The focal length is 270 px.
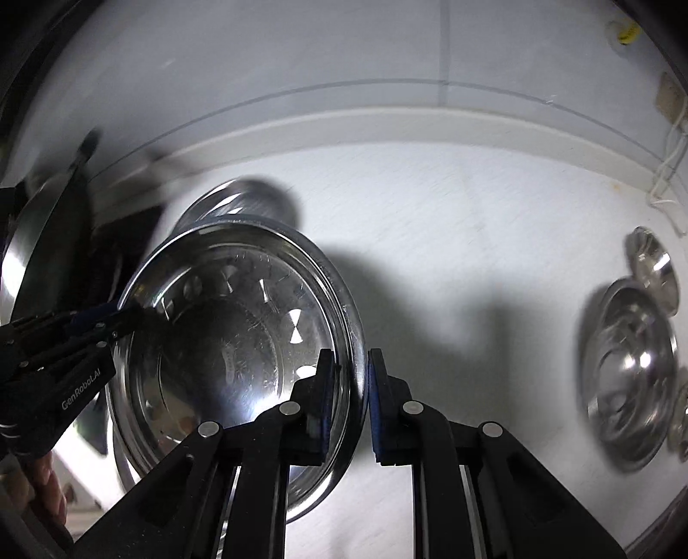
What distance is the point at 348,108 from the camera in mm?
280

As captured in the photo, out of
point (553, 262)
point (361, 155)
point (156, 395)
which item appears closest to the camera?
point (156, 395)

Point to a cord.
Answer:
(667, 172)

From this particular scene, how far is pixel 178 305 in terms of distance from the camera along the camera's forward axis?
17.0 centimetres

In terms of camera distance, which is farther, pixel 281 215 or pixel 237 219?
pixel 281 215

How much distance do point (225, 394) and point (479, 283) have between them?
8.82 inches

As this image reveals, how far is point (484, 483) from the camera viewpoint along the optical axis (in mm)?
50

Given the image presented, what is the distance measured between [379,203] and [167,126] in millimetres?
355

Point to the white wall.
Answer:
(344, 52)

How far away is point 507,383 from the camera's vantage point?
182 mm

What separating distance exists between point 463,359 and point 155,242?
407 millimetres

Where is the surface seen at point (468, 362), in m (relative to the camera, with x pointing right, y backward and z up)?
(0.101, -0.195, -0.058)

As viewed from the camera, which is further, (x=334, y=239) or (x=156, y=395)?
(x=334, y=239)

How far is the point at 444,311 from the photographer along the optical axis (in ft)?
0.701

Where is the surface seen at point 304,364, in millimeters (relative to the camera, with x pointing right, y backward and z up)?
(-25, -152, -44)

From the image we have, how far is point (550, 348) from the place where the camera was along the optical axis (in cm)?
18.2

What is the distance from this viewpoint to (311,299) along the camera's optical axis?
0.507 feet

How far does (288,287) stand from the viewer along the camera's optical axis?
160mm

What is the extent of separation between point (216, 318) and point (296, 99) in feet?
0.940
